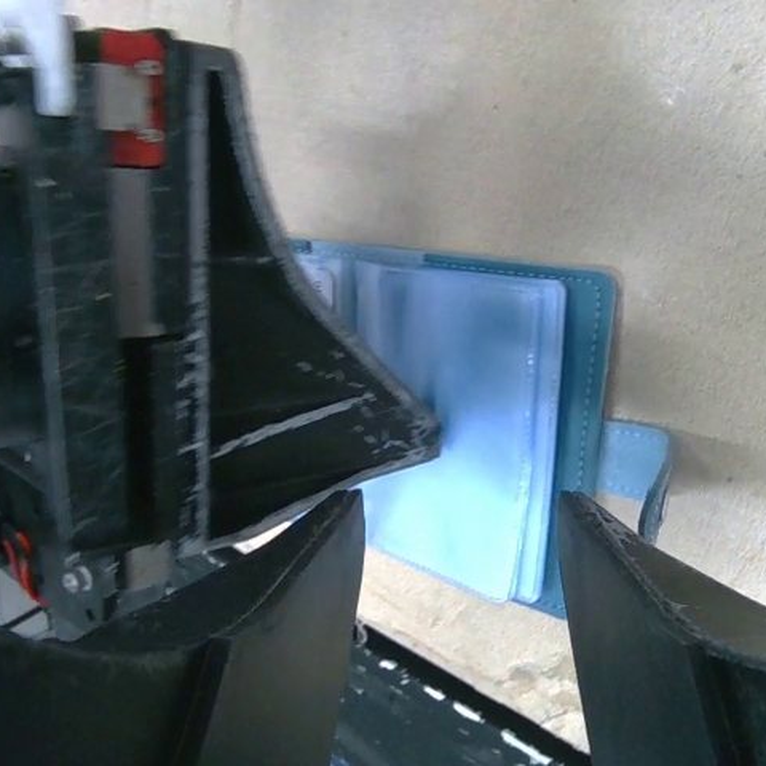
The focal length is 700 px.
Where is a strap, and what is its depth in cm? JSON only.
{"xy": [639, 446], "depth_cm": 18.7}
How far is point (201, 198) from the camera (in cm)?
12.0
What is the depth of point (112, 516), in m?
0.123
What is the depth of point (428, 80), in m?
0.193
